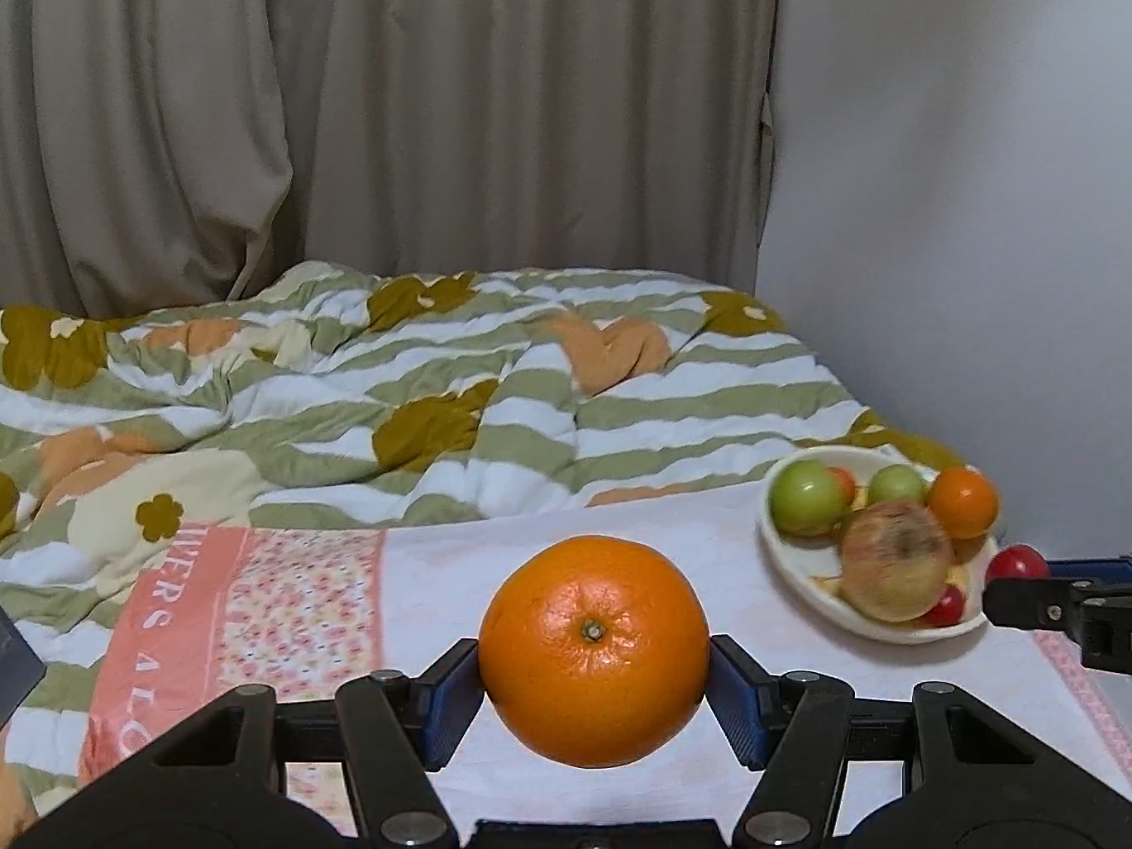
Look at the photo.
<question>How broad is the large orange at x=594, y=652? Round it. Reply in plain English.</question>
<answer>The span of the large orange at x=594, y=652 from edge to edge is 5 centimetres.</answer>
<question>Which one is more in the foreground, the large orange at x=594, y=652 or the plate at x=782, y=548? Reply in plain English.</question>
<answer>Between the large orange at x=594, y=652 and the plate at x=782, y=548, the lens is nearest to the large orange.</answer>
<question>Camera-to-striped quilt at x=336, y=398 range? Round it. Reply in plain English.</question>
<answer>The striped quilt at x=336, y=398 is at a depth of 84 centimetres.</answer>
